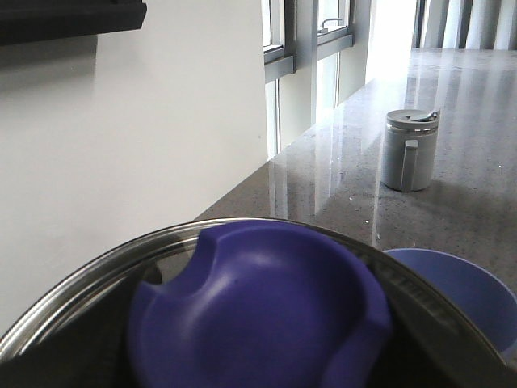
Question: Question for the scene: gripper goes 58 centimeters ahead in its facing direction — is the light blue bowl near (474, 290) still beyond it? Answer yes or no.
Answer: No

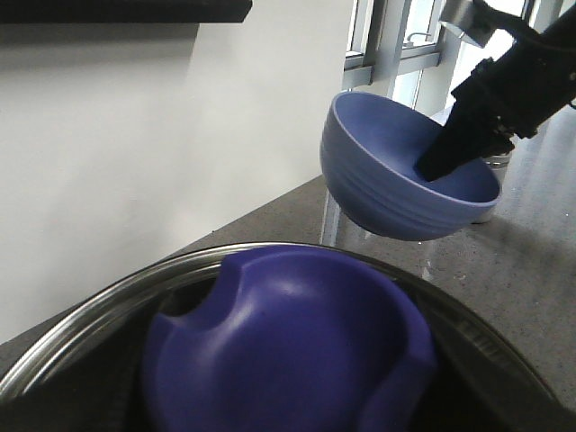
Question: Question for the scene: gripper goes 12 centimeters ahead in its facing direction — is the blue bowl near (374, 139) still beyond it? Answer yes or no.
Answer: Yes

